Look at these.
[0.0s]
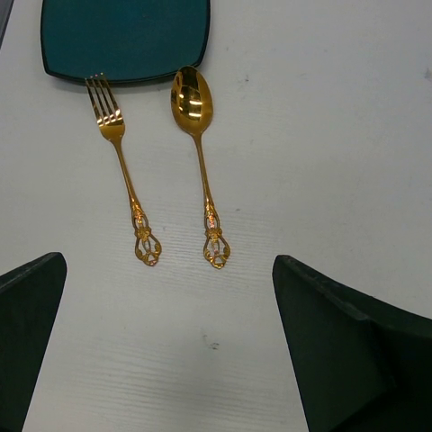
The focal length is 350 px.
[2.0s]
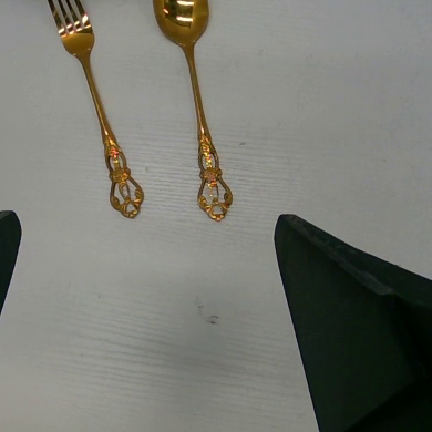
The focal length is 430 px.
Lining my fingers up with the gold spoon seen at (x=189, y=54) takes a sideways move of 2.6 centimeters right.
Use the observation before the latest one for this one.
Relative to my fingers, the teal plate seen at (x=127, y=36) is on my left.
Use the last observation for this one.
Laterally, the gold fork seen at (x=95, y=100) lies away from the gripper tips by 4.8 centimeters left.
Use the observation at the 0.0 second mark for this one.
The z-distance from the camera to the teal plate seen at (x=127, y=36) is 37.4 centimeters.
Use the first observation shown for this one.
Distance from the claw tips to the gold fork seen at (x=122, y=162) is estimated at 23.1 centimeters.
